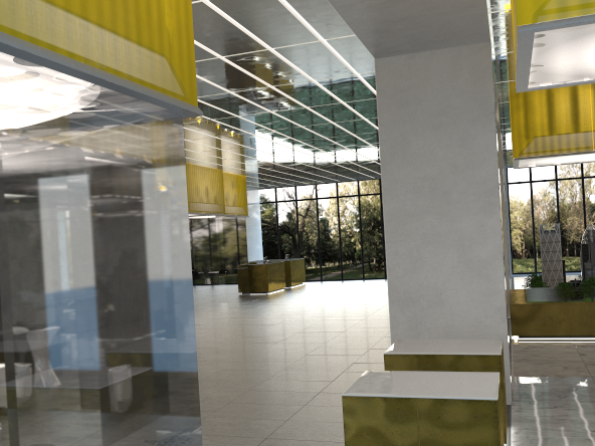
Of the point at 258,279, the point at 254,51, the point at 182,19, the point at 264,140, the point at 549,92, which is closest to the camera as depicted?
the point at 182,19

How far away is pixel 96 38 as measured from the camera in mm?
6176

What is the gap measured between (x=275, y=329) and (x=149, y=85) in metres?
19.3

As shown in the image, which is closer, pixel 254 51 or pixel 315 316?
pixel 254 51

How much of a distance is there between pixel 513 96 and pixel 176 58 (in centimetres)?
1508

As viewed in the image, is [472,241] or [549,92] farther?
[549,92]

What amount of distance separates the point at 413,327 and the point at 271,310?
1911cm

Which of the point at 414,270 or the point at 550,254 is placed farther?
the point at 550,254

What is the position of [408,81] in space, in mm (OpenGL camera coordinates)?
(1595, 2154, -14354)

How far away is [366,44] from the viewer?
1331 centimetres

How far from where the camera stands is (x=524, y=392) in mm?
15091

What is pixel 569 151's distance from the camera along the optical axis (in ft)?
70.7

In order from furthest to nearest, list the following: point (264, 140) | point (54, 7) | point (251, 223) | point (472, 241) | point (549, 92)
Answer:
1. point (251, 223)
2. point (264, 140)
3. point (549, 92)
4. point (472, 241)
5. point (54, 7)

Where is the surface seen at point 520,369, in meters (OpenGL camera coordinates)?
(3.89, -2.71, -17.56)

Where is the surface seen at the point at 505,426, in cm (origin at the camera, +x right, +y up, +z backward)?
(229, -238, -1104)

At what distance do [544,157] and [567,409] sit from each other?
9.09 meters

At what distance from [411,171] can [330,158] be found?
23317 millimetres

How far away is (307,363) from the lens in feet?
61.7

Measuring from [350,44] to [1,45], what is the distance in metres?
11.4

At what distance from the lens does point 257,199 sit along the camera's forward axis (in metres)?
54.8

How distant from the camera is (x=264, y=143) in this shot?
29.8 meters

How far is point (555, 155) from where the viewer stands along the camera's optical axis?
21.6 metres

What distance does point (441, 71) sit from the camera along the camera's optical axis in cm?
1426
